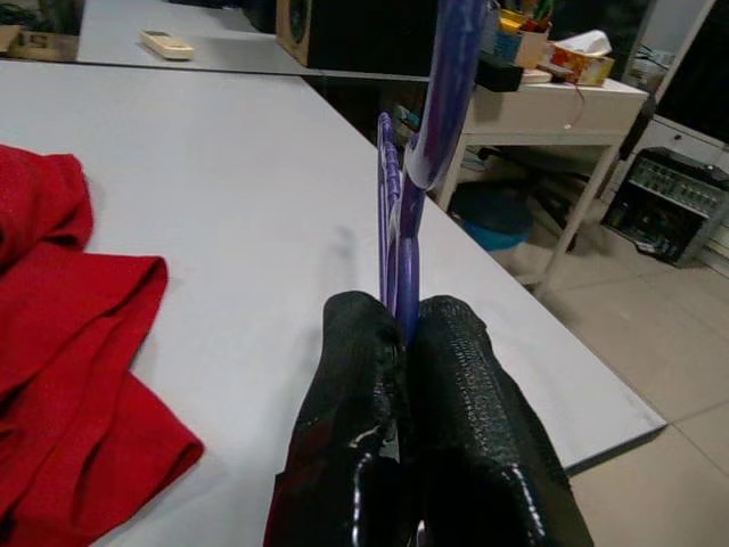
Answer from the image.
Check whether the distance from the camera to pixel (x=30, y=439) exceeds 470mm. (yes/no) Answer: no
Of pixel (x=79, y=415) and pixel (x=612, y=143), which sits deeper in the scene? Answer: Pixel (x=612, y=143) is deeper.
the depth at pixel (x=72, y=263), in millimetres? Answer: Close to 284mm.
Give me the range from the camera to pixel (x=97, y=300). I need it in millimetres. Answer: Maybe 263mm.
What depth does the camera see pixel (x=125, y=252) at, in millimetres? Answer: The camera is 323mm from pixel (x=125, y=252).
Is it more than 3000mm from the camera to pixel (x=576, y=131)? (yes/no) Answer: no
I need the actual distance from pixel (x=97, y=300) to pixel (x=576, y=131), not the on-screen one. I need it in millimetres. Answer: Straight line: 1091mm.
